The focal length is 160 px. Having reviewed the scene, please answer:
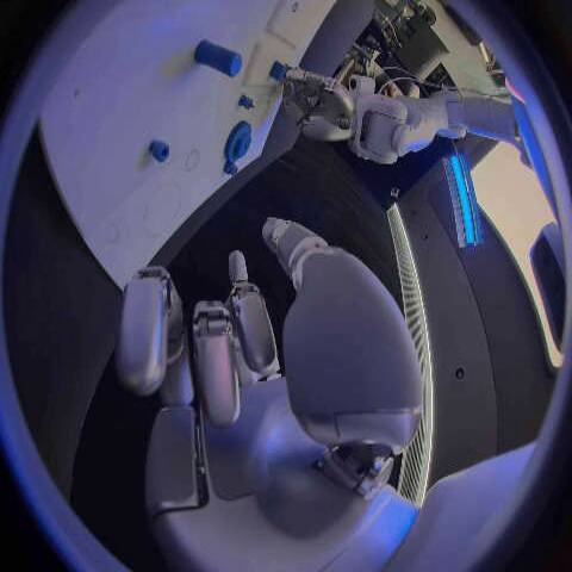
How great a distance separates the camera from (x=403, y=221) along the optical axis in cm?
234.0

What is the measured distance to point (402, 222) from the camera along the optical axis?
235.4 centimetres

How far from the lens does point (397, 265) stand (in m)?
2.226

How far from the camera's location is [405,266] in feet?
6.728

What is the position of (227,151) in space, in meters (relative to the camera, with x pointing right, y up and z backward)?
(-0.089, 0.174, -0.218)

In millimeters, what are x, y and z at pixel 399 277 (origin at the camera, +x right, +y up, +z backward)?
(1831, 101, -2087)

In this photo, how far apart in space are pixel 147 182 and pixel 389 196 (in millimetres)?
3596

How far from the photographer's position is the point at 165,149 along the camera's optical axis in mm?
94

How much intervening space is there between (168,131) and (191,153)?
5.2cm

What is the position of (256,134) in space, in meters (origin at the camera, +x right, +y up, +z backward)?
(-0.053, 0.257, -0.280)

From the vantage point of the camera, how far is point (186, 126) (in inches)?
4.76

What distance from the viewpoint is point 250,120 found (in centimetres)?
22.5

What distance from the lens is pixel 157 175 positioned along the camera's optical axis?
127mm

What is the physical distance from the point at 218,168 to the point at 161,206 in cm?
12.2

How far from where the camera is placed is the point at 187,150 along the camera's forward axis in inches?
5.77

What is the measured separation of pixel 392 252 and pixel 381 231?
352 mm
